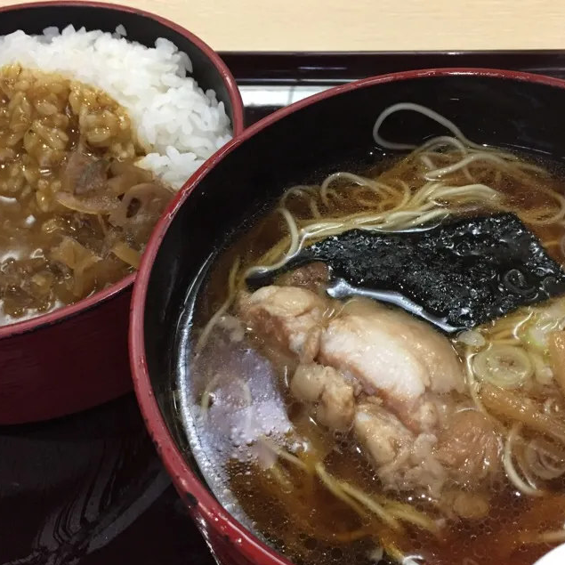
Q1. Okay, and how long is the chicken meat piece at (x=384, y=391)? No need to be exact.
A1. Approx. 8cm.

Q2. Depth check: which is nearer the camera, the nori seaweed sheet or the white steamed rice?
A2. The nori seaweed sheet.

